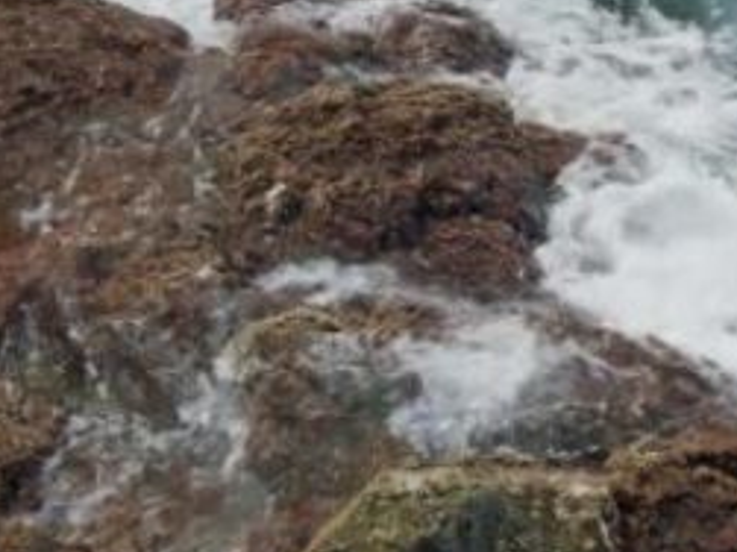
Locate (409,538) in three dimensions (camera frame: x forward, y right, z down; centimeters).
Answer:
(704, 18, 116)

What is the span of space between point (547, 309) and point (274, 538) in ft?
9.54

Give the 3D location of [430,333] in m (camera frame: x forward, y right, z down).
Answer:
(10.50, 0.41, 0.38)

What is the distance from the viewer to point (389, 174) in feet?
37.7

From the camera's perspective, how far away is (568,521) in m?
7.73

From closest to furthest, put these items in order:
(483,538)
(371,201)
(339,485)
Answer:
(483,538)
(339,485)
(371,201)

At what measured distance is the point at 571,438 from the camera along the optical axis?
9.98 meters

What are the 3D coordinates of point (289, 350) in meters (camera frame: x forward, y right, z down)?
(10.16, -0.50, 0.47)

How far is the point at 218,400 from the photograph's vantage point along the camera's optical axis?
33.1 ft

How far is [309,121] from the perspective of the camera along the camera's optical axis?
11867 mm

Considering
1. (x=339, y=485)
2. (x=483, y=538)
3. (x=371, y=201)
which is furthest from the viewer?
(x=371, y=201)

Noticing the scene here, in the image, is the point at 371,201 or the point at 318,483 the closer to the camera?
the point at 318,483

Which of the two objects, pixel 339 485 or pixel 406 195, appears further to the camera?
pixel 406 195

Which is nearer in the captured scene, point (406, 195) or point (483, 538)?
point (483, 538)

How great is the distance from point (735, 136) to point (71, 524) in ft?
23.8

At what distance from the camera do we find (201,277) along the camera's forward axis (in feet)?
35.5

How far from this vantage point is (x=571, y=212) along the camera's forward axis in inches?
484

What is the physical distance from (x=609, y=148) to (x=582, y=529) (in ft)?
19.2

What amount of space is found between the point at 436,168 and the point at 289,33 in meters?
2.27

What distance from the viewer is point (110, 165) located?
463 inches

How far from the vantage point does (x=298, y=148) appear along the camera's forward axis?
1164 centimetres

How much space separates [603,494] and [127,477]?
3.08 meters

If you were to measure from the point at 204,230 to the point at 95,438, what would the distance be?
199 centimetres
